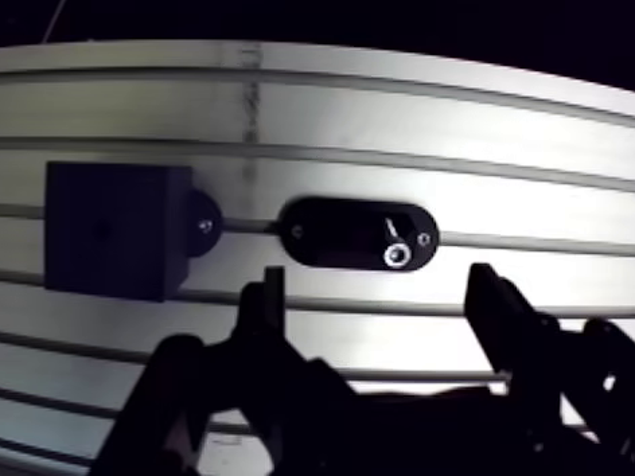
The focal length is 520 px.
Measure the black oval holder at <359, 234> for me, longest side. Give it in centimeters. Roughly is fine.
Approximately 11cm
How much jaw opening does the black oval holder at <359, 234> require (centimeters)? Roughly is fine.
Approximately 5cm
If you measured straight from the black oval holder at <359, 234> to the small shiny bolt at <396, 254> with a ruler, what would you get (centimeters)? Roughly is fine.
Approximately 3cm
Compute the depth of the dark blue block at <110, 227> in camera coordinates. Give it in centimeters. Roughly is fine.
Approximately 27cm
